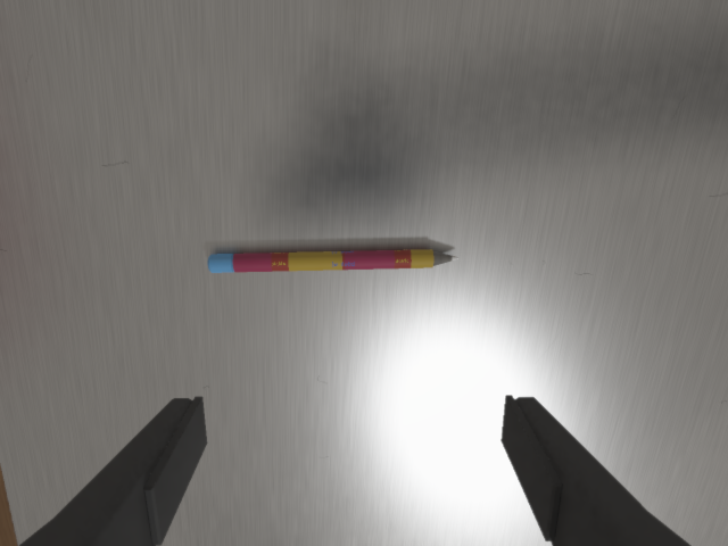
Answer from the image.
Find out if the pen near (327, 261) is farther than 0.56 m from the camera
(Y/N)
N
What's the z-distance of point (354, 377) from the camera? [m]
0.275 m
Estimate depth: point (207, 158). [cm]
23.4 cm
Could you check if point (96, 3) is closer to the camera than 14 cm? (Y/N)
N
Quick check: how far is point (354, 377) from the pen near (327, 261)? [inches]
2.8 in
